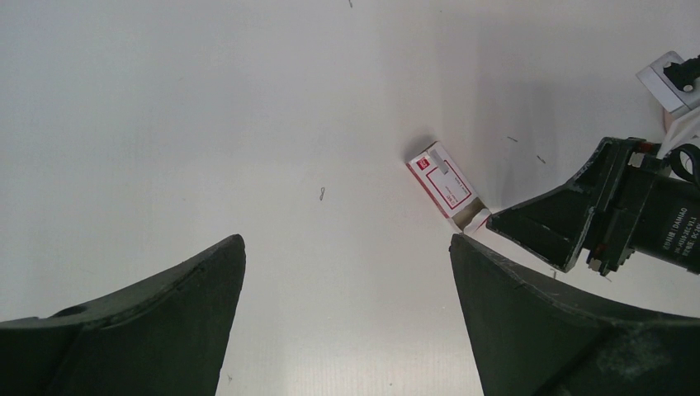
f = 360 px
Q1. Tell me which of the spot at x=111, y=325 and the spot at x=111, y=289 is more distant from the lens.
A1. The spot at x=111, y=289.

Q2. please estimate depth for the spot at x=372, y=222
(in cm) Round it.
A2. 34 centimeters.

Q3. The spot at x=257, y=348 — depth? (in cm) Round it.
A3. 31 centimeters.

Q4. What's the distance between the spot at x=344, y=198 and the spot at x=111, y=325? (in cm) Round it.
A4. 28 centimeters.

